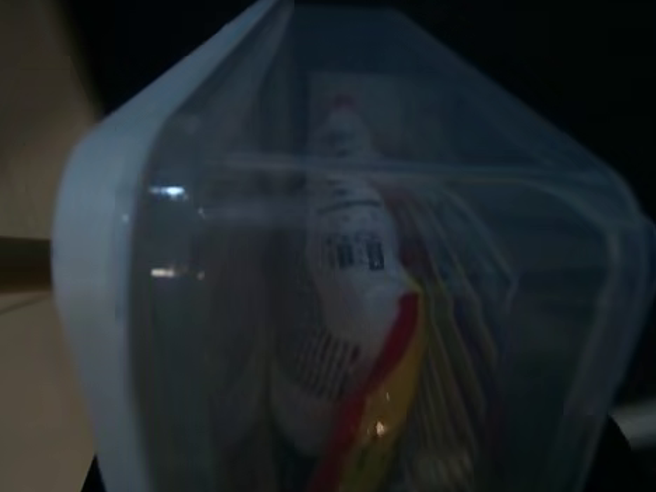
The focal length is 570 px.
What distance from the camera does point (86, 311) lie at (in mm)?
96

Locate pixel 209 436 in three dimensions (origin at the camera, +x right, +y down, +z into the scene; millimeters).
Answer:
(-19, 30, 89)

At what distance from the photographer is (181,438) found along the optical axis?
0.086 meters

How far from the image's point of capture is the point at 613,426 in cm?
7.7

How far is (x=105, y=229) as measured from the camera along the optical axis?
116 mm

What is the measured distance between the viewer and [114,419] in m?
0.079

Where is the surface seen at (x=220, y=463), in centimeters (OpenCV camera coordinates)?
(-1.6, 3.2, 8.6)

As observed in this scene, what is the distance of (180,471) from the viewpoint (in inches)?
3.17

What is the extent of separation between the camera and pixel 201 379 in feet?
0.334

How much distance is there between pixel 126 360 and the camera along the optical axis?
0.301 feet

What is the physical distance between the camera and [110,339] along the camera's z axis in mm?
93

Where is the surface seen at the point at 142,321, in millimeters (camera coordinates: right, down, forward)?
(-34, 14, 102)
